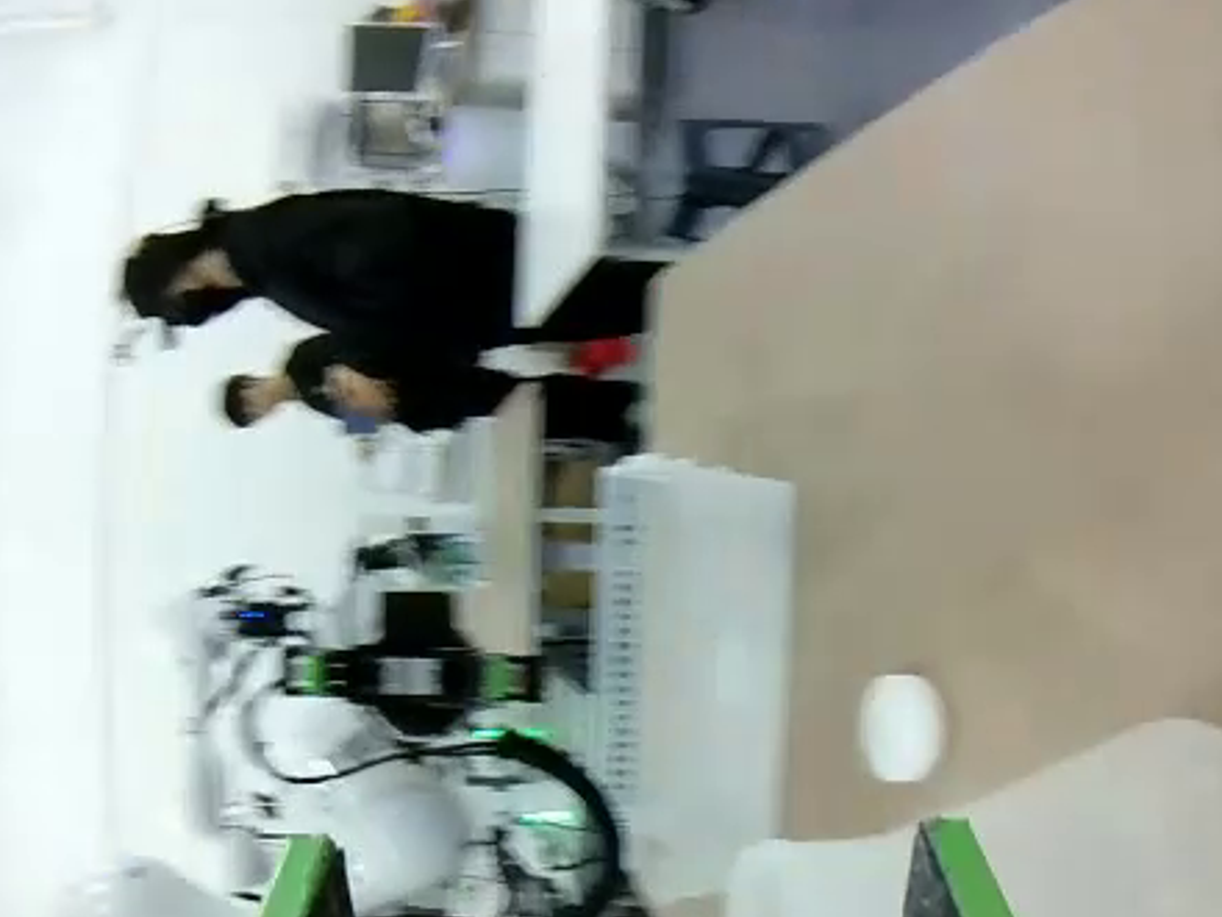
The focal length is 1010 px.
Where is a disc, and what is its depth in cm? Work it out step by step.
Pixel: (901, 721)
Opposite edges: (902, 676), (902, 782)
Size in the image = 782 − 676 = 106 px
True size ≈ 5.2 cm
Depth = focal length × true size / size in the image = 1010 × 5.2 / 106 = 49.5 cm
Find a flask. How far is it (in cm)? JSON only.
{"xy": [1031, 860], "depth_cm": 24.3}
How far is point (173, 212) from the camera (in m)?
4.16
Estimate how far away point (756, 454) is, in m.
0.70
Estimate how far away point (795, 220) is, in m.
0.63
